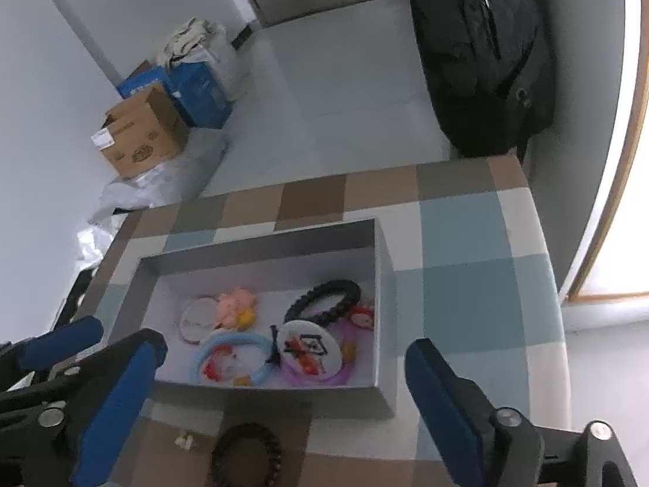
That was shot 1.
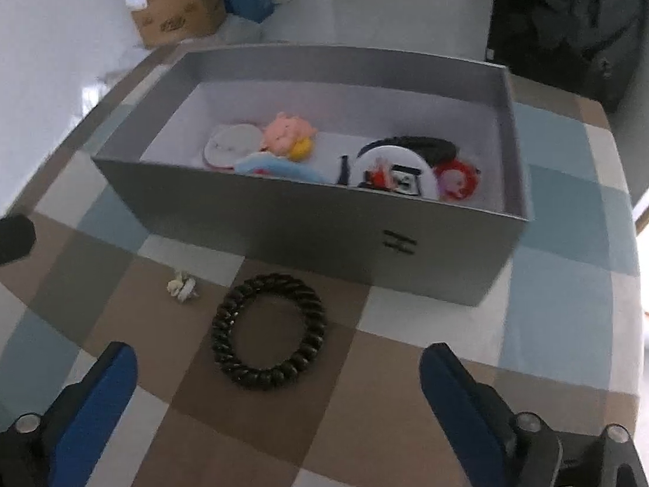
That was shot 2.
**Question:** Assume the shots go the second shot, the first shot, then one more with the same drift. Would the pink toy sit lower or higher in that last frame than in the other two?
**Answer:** lower

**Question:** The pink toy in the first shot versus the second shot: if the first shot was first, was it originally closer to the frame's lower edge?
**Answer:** yes

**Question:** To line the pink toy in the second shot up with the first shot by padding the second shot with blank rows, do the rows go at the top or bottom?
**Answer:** top

